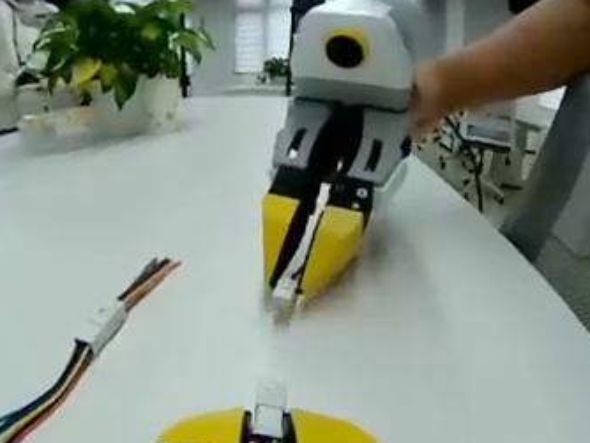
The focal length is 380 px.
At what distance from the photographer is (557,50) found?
0.810ft

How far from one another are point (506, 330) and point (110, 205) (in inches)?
13.43

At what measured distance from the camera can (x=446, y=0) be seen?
4.58 m

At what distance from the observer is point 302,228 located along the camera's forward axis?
0.697 feet

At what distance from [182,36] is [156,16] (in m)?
0.08

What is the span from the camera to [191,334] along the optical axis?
0.17m

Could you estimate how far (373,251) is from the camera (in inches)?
10.20

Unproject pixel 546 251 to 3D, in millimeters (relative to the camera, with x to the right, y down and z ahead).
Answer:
(214, 23, 263)

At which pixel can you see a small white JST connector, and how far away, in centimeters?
(271, 410), 11.9 centimeters

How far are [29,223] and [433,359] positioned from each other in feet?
1.13

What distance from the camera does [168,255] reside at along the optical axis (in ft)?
0.80

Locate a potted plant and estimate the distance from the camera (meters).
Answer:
[122,46], 0.601 meters

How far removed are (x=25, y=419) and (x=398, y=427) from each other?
0.15 m

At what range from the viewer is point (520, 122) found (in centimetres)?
281.1

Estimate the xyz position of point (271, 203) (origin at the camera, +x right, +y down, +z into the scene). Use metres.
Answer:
(-0.013, -0.010, 0.202)

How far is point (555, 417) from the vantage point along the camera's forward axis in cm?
11.6

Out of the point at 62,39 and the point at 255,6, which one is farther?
the point at 255,6

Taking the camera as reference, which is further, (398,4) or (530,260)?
(530,260)

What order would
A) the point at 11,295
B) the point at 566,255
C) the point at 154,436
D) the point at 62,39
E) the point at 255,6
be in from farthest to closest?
the point at 255,6
the point at 62,39
the point at 566,255
the point at 11,295
the point at 154,436
